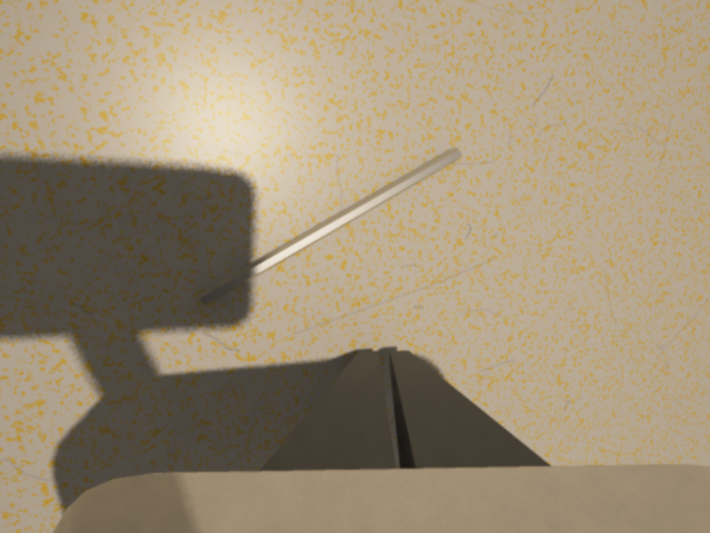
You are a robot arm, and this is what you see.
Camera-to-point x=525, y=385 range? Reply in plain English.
About 0.163 m.
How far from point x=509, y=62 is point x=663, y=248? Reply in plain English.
0.094 m
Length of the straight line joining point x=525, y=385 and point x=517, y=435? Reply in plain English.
Approximately 0.018 m.
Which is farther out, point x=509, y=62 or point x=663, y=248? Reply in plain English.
I'd go with point x=663, y=248.
